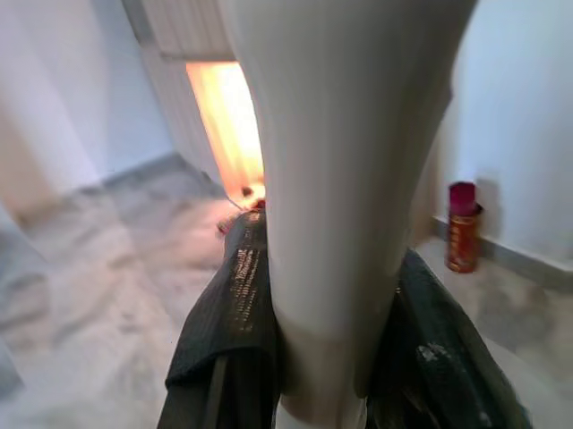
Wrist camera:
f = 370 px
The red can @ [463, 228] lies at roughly 110 centimeters from the camera.
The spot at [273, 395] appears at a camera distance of 6 centimeters.
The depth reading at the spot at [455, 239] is 114 centimeters.
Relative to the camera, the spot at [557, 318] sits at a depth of 99 centimeters.
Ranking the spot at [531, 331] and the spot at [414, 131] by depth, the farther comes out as the spot at [531, 331].
